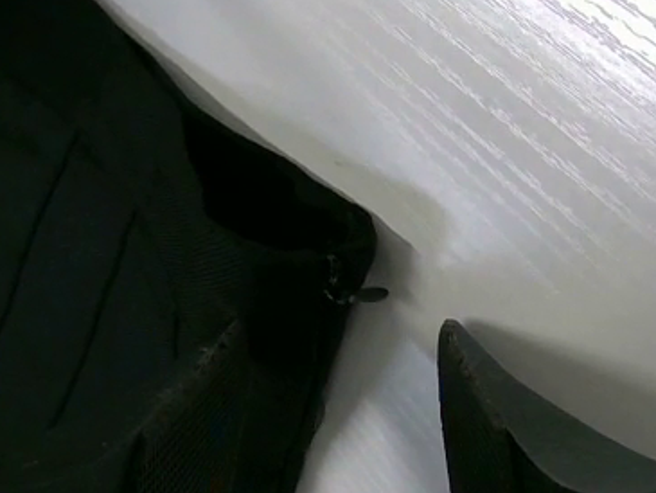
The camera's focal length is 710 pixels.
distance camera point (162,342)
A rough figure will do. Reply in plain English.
Roughly 8 inches from the viewpoint.
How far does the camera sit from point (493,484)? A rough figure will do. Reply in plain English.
About 3 inches from the camera.
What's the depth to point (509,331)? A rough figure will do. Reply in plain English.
Its depth is about 5 inches.
